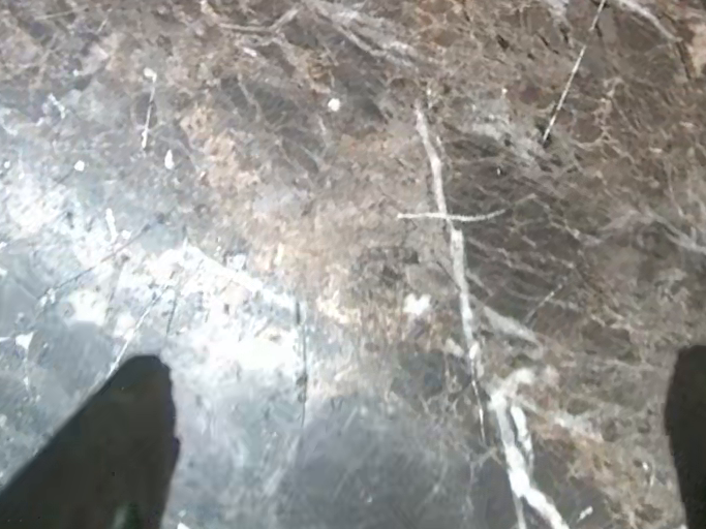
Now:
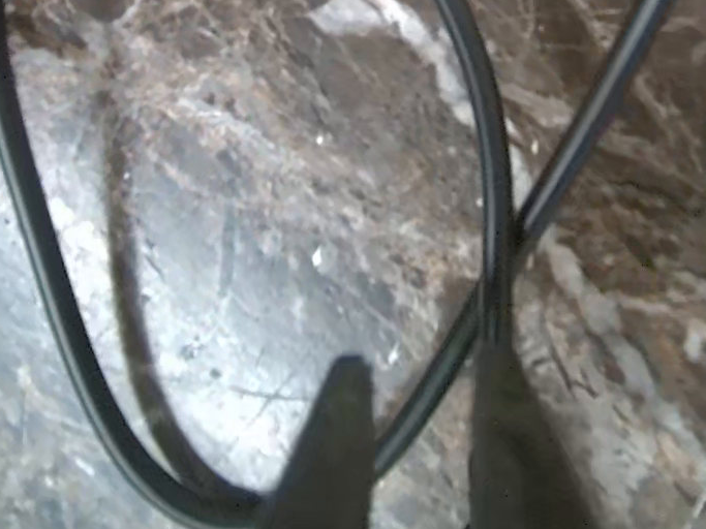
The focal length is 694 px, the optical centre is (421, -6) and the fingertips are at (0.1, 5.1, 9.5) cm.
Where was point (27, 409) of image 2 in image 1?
[208, 24]
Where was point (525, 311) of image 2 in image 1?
out of view
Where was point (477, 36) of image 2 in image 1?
out of view
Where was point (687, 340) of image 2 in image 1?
out of view
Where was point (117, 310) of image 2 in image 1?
out of view
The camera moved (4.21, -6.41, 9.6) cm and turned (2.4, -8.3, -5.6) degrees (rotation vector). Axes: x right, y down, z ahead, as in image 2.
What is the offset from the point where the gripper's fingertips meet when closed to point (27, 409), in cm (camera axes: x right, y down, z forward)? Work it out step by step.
In image 1: (208, 24)
Lens distortion: small
Without the rotation = (208, 24) rotated by (-2.4, 8.3, 5.6) degrees = (310, 36)
Shift in y = 36 − 409 = -373 px
Pixels from centre = 36 − (-6) = 42 px
Depth = (focal length × move down − pixels from centre × move ahead) ÷ shift = (694 × (-6.41) − 42 × 9.6) ÷ (-373) = (-4448.54 − 403.2) ÷ (-373) = -4851.74 ÷ (-373) = 13.0 cm
Right of the camera ≈ -7.4 cm
Down from the camera ≈ 7.3 cm
Offset = (right, down, depth) − fingertips = (-7.4, 7.3, 13.0) − (0.1, 5.1, 9.5) = (-7.5, 2.2, 3.5) cm
Between the fingers? no
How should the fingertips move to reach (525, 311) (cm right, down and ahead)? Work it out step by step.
In image 1: out of view, so can't triangulate
Estimated depth ≈ 12.7 cm
Right of the camera ≈ 1.9 cm
Down from the camera ≈ 5.4 cm
Offset = (right, down, depth) − fingertips = (1.9, 5.4, 12.7) − (0.1, 5.1, 9.5) = (1.8, 0.3, 3.2) cm
Between the fingers? no
